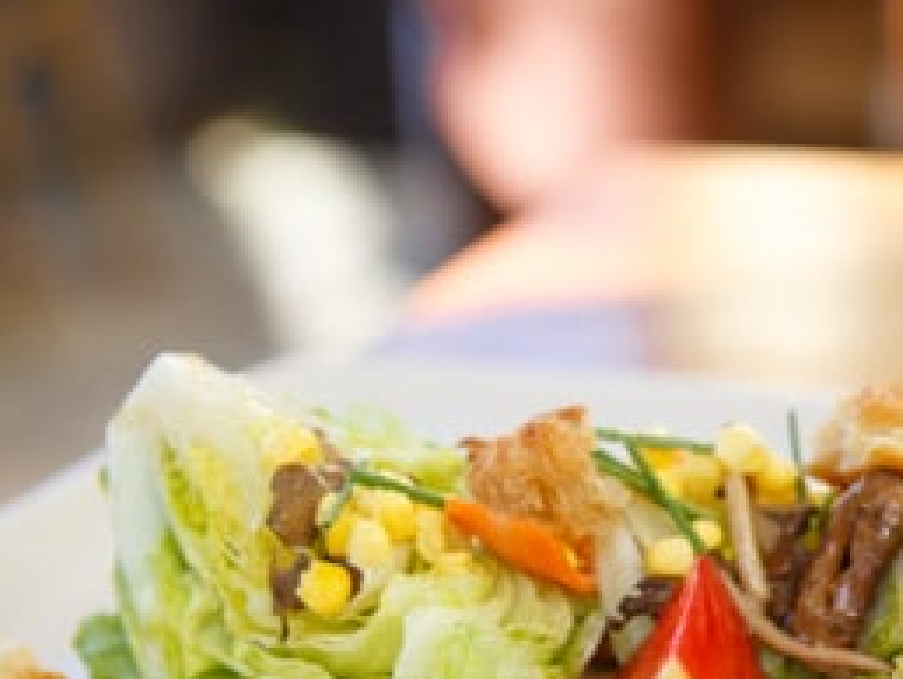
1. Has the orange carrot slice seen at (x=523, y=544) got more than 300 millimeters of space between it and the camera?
yes
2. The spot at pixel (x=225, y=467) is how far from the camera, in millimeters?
Maybe 479 millimeters.
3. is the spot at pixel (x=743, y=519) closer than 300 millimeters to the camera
no
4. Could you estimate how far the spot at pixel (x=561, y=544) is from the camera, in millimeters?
477 millimeters.
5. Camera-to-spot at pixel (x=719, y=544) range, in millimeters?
483 millimeters or so.
